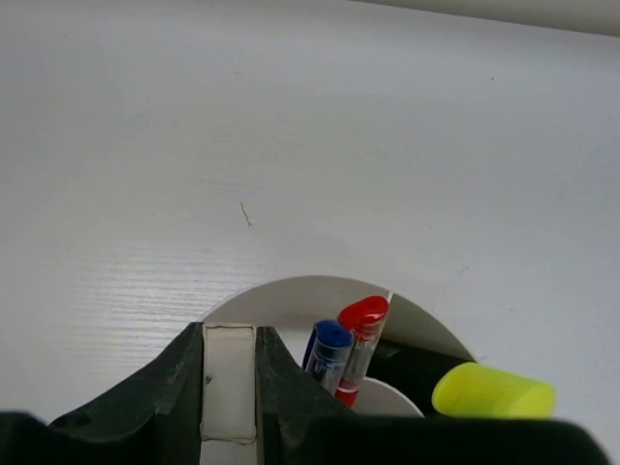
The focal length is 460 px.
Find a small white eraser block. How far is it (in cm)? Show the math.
Pixel: (229, 419)
Endpoints: (227, 325), (227, 440)
Size in the image = 440 - 325 = 115 px
Real size ≈ 3.0 cm
Depth = focal length · real size / size in the image = 460 · 3.0 / 115 = 12.0 cm
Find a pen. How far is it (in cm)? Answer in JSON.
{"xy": [328, 346], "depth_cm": 12.8}
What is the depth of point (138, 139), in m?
0.304
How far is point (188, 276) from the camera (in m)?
0.282
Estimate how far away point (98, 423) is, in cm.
7.1
